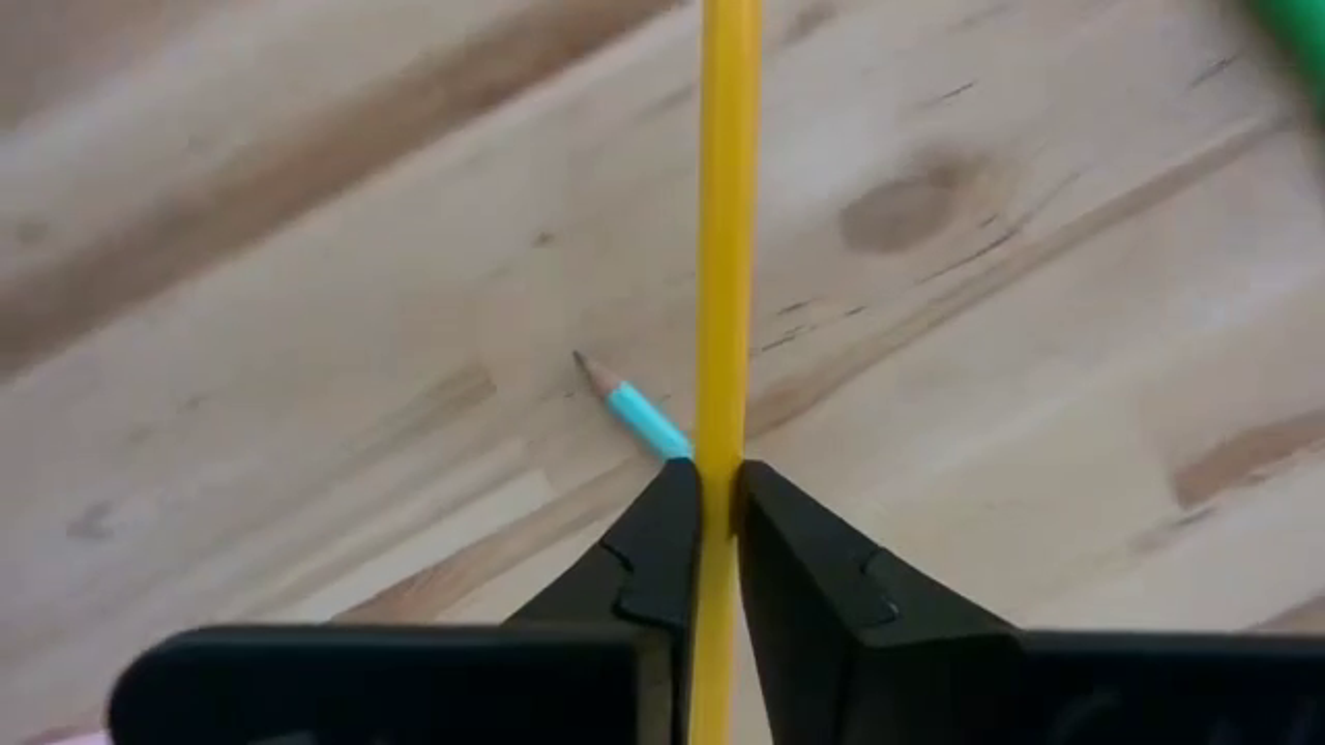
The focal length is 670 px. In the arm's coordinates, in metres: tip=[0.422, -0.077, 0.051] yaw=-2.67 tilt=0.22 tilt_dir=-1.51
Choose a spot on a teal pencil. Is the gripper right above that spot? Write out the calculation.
Teal pencil: at (636, 412)
Going straight down, the gripper lands at: (688, 420)
Gap right in the picture: about -0.013 m
Gap up in the picture: about 0.003 m
Picture right, in the arm's axes = (cos(yaw), sin(yaw)) = (cos(-2.67), sin(-2.67)) = (-0.891, -0.454)
Picture up, in the arm's axes = (-sin(yaw), cos(yaw)) = (0.454, -0.891)
Move = gap right * picture right + gap up * picture up = -0.013 * (-0.891, -0.454) + 0.003 * (0.454, -0.891) = (0.013, 0.003) m
Goal = tip + move = (0.422, -0.077) + (0.013, 0.003) = (0.435, -0.074) m
Distance to move = sqrt(0.013^2 + 0.003^2) = 0.013 m
Lined up (within 0.02 m)? 0.013 < 0.02, so yes
